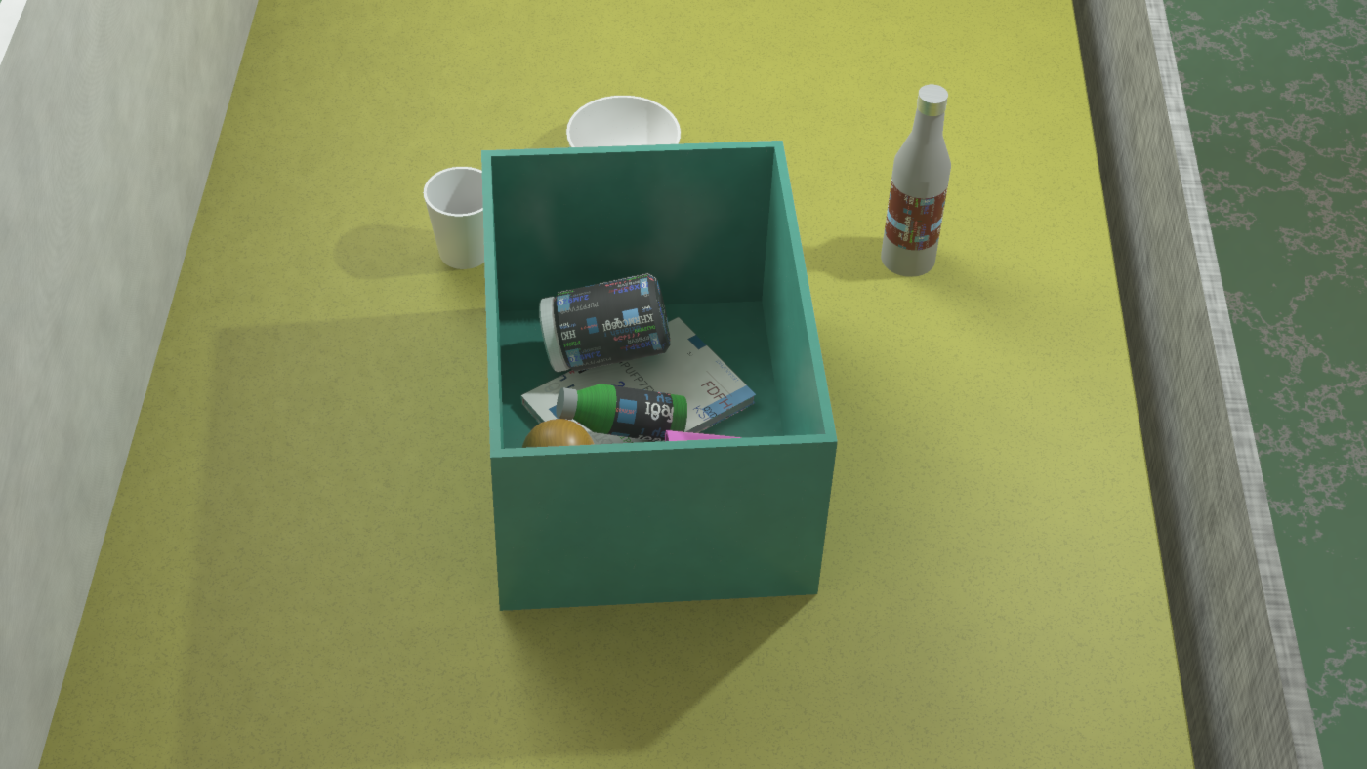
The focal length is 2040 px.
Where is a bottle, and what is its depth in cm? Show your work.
Position in the image: (624, 411)
Edges: (556, 402), (686, 420)
Apparent span = sqrt((686 - 556)^2 + (420 - 402)^2) = 131 px
Actual span: about 12.9 cm
Distance = focal length * actual span / apparent span = 2040 * 12.9 / 131 = 200.9 cm
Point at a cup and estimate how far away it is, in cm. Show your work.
Position in the image: (457, 216)
Edges: (452, 168), (455, 267)
Apparent span = sqrt((455 - 452)^2 + (267 - 168)^2) = 99 px
Actual span: about 10.7 cm
Distance = focal length * actual span / apparent span = 2040 * 10.7 / 99 = 220.5 cm
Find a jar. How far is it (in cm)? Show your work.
Position in the image: (604, 323)
Edges: (543, 336), (665, 311)
Apparent span = sqrt((665 - 543)^2 + (336 - 311)^2) = 125 px
Actual span: about 12.5 cm
Distance = focal length * actual span / apparent span = 2040 * 12.5 / 125 = 204.0 cm
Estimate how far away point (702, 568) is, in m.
1.887
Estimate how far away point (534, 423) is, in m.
2.064
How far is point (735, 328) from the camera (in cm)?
216.4
